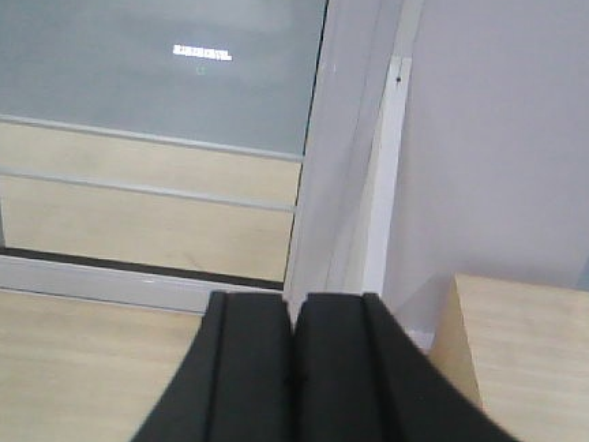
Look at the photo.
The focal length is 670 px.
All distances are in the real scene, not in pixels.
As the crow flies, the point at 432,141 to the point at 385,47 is 0.184 metres.
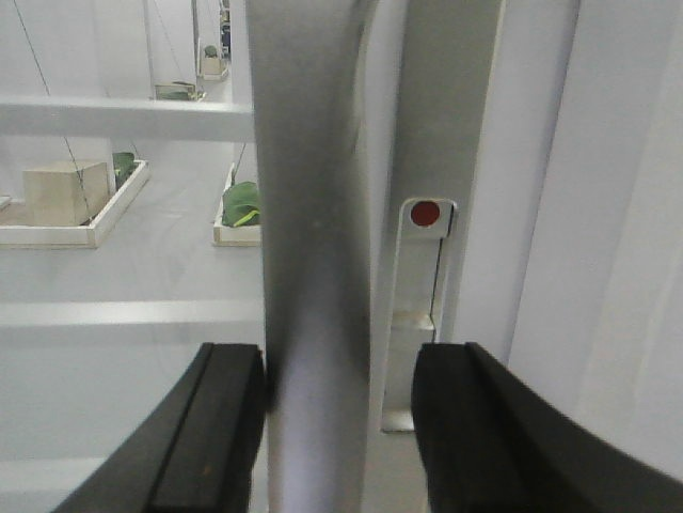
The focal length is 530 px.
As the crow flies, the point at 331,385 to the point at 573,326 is 0.106 metres.
